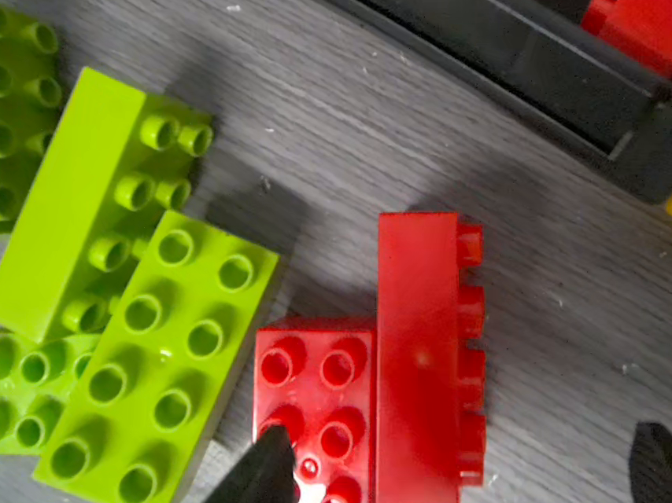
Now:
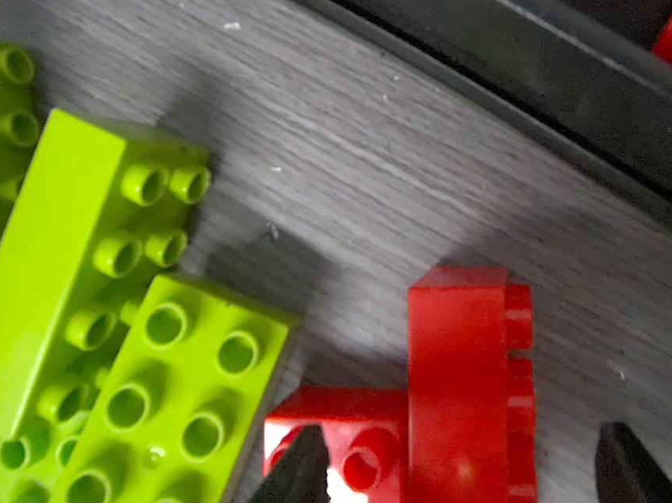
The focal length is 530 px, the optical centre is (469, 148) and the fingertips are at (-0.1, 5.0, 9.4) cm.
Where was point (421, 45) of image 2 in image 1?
[393, 17]
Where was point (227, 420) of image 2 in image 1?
[225, 327]
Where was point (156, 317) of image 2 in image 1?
[167, 241]
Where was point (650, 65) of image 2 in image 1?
[569, 30]
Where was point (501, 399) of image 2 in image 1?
[454, 302]
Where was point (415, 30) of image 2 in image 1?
[389, 5]
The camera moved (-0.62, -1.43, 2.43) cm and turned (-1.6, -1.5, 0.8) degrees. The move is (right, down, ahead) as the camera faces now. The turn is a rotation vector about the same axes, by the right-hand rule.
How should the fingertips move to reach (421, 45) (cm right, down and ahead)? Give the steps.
Same point in image 1: (393, 17)
Lens distortion: small, but non-square pixels can throw off triangulation
Depth ≈ 10.3 cm
Right of the camera = (x - centre x) · depth / focal length = (421 - 469) · 10.3 / 530 = -0.9 cm
Down from the camera = (y - centre y) · depth / focal length = (45 - 148) · 10.3 / 530 = -2.0 cm
Offset = (right, down, depth) - fingertips = (-0.9, -2.0, 10.3) - (-0.1, 5.0, 9.4) = (-0.8, -7.0, 0.9) cm
Would the fingertips close on that exact spot? no
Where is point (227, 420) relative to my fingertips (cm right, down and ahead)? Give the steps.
Same point in image 1: (225, 327)
Lens distortion: small
Without the rotation = (225, 327) rotated by (1.6, 1.5, -0.8) degrees = (246, 312)
Shift in y = 312 - 420 = -108 px
Pixels from centre = 312 - 148 = 164 px
Depth = (focal length · move down - pixels from centre · move ahead) / shift = (530 · (-1.43) - 164 · 2.43) / (-108) = (-757.9 - 398.52) / (-108) = -1156.42 / (-108) = 10.7 cm
Right of the camera ≈ -4.9 cm
Down from the camera ≈ 5.1 cm
Offset = (right, down, depth) - fingertips = (-4.9, 5.1, 10.7) - (-0.1, 5.0, 9.4) = (-4.8, 0.1, 1.3) cm
Would the fingertips close on that exact spot? maybe
